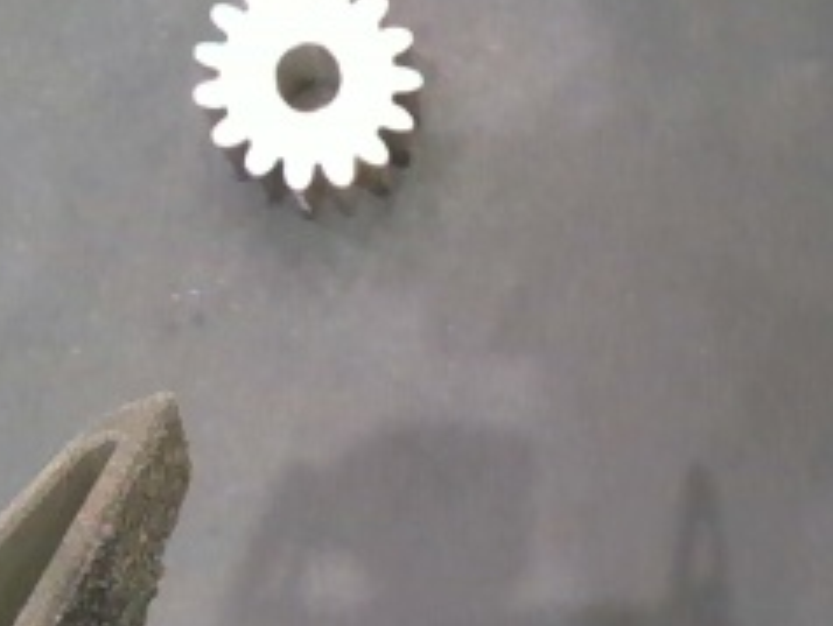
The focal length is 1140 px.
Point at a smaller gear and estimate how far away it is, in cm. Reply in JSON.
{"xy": [313, 89], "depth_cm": 27.4}
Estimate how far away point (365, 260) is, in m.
0.28
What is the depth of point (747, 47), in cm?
28.9
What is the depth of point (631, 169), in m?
0.29
